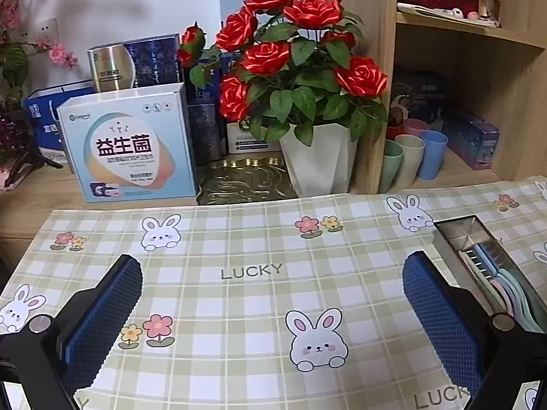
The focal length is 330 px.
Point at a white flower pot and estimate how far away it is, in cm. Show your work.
Location: (320, 169)
Opposite edges: (285, 161), (353, 159)
Apparent span = √((353 − 285)² + (161 − 159)²) = 68 px
Real span ≈ 12.9 cm
Depth = focal length × real span / apparent span = 330 × 12.9 / 68 = 62.6 cm
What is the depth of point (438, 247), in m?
0.47
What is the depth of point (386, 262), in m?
0.46
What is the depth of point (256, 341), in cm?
35.6
